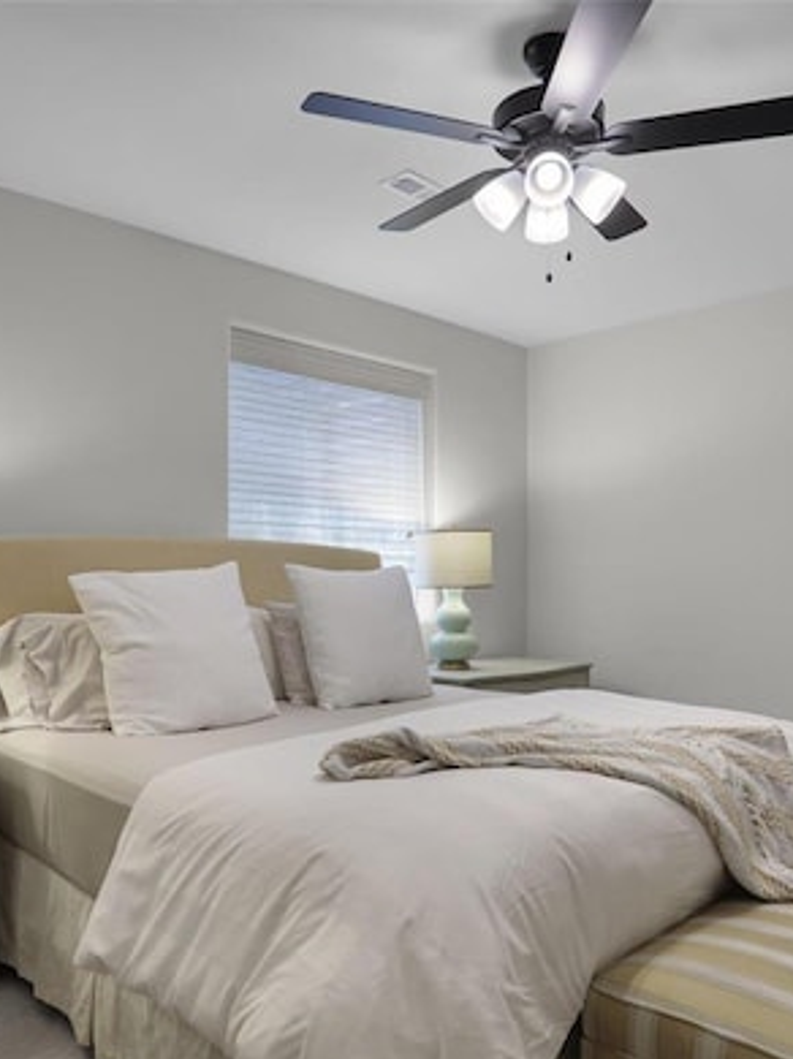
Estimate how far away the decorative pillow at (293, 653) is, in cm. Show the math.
Opposite edges: (279, 602), (300, 705)
Real size: about 37.5 cm
Apparent size = sqrt((300 - 279)^2 + (705 - 602)^2) = 105 px
Focal length: about 870 px
Distance = focal length * real size / apparent size = 870 * 37.5 / 105 = 310.7 cm
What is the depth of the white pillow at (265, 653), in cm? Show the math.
Opposite edges: (257, 607), (280, 701)
Real size: about 34.5 cm
Apparent size = sqrt((280 - 257)^2 + (701 - 607)^2) = 97 px
Distance = focal length * real size / apparent size = 870 * 34.5 / 97 = 309.4 cm
